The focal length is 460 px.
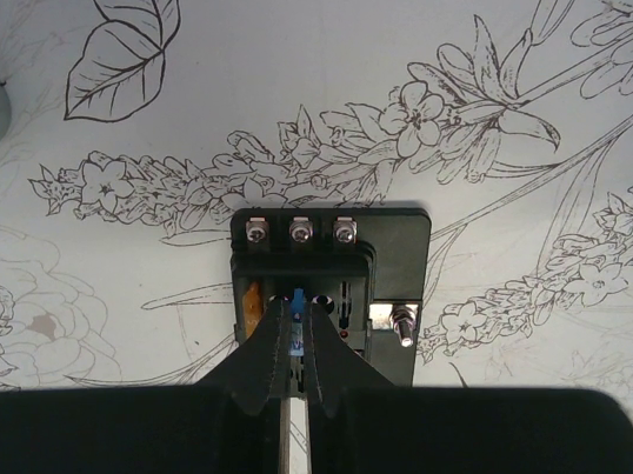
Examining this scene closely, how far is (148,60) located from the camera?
14.5 cm

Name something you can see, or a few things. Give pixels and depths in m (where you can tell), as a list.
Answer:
- small blue fuse (297, 301)
- fuse box (392, 261): 0.168 m

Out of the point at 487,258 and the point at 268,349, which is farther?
the point at 487,258

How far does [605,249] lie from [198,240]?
15.0 cm

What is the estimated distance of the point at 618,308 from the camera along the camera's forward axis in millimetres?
182

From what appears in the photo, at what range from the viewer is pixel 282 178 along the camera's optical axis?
0.526ft

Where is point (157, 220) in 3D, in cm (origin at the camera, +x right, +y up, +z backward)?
(-5.9, 0.6, -16.8)

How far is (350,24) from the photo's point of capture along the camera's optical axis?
0.14 metres

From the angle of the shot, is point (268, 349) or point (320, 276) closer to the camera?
point (268, 349)

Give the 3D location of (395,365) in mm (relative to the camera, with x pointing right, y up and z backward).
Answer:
(33, -53, -188)

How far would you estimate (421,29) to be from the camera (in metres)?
0.14

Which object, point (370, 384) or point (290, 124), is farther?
point (290, 124)

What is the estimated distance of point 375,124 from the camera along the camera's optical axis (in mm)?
152

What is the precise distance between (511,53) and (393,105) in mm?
38

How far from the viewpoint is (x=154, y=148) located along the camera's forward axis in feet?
0.51

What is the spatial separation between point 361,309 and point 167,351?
0.293ft

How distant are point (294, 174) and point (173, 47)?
0.180 feet

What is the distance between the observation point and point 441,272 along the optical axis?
175 millimetres
